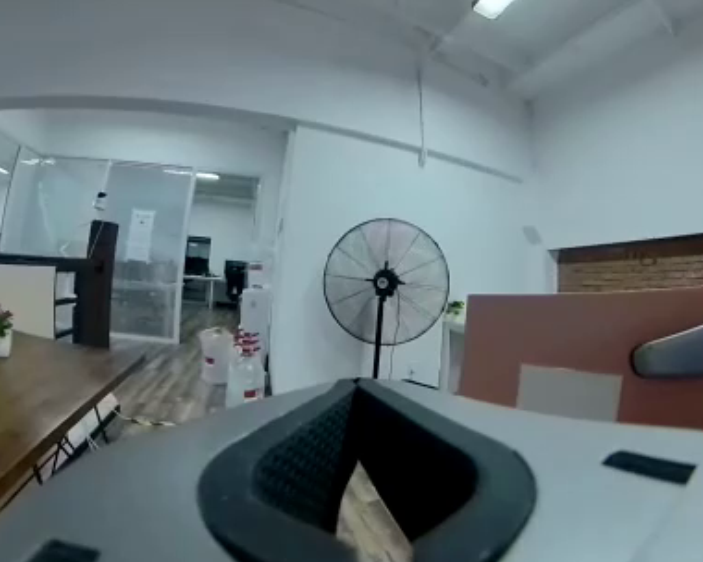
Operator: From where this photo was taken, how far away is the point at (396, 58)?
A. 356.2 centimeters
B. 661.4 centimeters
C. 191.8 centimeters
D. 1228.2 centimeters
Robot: C.
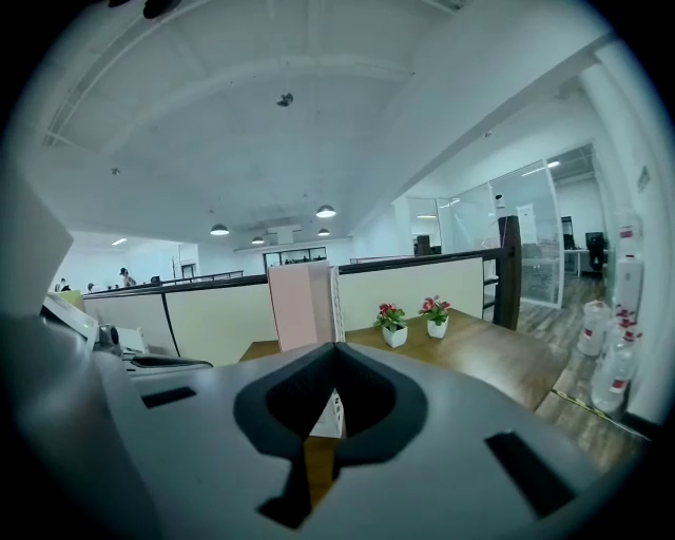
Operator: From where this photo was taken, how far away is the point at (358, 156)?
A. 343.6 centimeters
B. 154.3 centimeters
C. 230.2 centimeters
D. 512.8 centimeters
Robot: A.
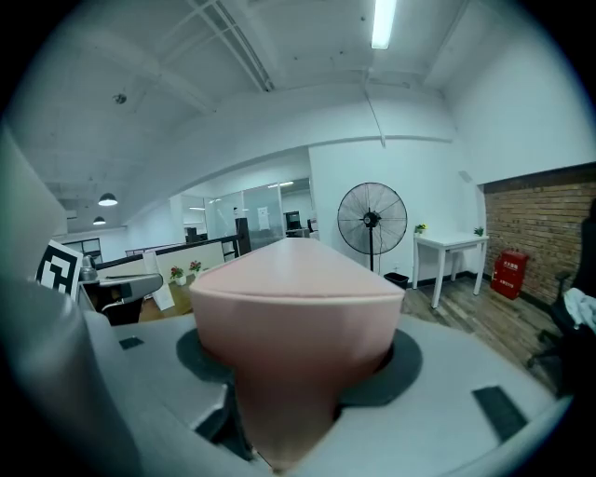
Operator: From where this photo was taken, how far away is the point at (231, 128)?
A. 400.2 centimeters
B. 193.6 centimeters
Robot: B.
